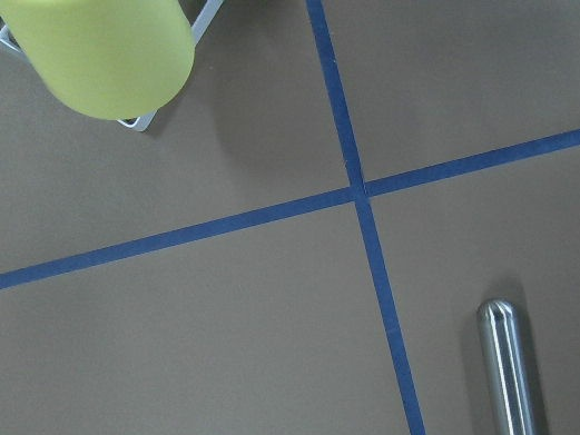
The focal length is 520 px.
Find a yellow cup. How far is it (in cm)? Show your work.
Pixel: (115, 58)
Edges: (29, 59), (193, 59)
Apparent size = 193 - 29 = 164 px
Real size ≈ 7.0 cm
Distance = focal length * real size / apparent size = 520 * 7.0 / 164 = 22.2 cm
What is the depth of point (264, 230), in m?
0.34
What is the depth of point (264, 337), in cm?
34.1
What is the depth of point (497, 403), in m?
0.33
